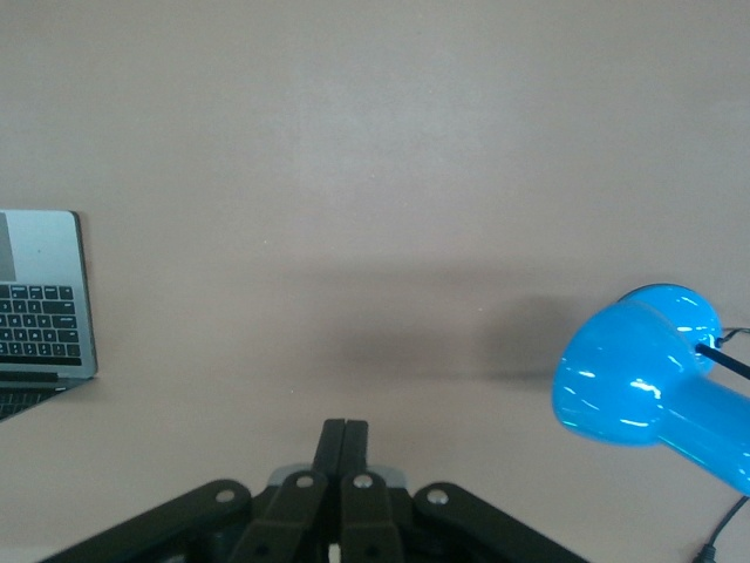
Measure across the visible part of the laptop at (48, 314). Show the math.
Physical span ≈ 22.4 cm
Opposite edges: (48, 210), (48, 398)
Span in the image = 398 - 210 = 188 px
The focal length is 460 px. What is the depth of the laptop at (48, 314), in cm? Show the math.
Distance = focal length · physical span / span in the image = 460 · 22.4 / 188 = 54.8 cm
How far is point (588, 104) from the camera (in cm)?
49.5
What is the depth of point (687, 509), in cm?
58.8
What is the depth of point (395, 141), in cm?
51.1
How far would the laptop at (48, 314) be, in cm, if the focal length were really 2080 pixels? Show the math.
Distance = focal length · physical span / span in the image = 2080 · 22.4 / 188 = 247.8 cm
